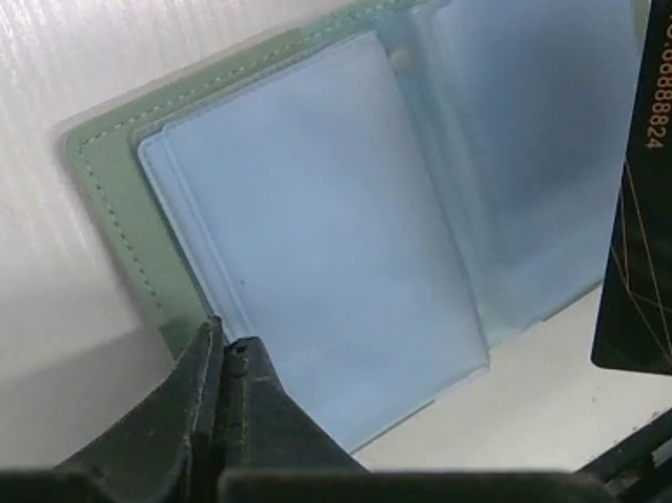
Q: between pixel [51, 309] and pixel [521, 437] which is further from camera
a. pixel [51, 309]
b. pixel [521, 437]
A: b. pixel [521, 437]
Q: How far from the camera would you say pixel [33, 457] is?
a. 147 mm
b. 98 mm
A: a. 147 mm
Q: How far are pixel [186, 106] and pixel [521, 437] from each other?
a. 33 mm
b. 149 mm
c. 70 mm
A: b. 149 mm
